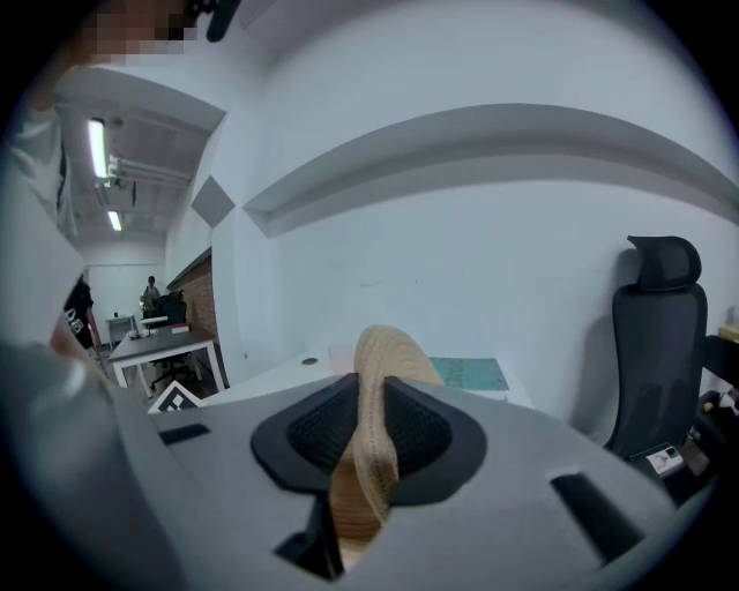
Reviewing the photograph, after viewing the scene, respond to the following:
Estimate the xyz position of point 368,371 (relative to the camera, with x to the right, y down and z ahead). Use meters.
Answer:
(-0.001, 0.052, 0.105)

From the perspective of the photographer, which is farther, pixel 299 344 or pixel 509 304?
pixel 299 344

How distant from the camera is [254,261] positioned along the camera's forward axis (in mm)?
794

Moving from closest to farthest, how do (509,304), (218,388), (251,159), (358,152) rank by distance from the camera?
(509,304), (358,152), (251,159), (218,388)

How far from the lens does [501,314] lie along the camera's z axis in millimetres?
437

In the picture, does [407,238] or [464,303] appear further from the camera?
[407,238]

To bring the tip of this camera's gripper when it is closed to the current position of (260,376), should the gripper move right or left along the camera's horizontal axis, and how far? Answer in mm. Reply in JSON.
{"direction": "left", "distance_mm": 375}

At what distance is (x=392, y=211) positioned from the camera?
56.0 cm

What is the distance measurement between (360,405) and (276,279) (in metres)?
0.891

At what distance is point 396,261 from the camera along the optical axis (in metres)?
0.565

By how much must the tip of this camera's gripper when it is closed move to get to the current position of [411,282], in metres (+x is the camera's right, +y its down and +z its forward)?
(0.140, -0.078, 0.443)

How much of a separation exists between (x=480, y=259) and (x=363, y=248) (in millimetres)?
387

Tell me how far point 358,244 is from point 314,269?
0.759 ft

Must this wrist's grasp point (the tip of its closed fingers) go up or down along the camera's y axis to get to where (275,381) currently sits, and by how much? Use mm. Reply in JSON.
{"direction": "down", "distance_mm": 246}

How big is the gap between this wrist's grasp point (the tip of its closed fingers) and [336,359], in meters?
0.443

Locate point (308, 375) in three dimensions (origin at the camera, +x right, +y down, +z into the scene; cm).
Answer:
(-20.6, 28.8, 53.2)

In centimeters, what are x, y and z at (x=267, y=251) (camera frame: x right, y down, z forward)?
(-55.8, -21.2, 85.4)

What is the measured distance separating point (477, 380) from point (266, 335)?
0.933 meters

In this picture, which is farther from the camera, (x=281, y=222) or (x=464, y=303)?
(x=281, y=222)

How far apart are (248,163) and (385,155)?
746mm

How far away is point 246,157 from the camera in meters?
0.694

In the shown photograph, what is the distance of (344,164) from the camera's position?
554 mm

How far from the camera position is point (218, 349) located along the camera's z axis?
57.49 inches

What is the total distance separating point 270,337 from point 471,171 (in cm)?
113.1

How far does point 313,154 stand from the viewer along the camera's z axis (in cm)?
49.8

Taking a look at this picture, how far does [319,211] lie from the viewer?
0.691m

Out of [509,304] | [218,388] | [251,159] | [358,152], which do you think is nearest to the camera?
[509,304]
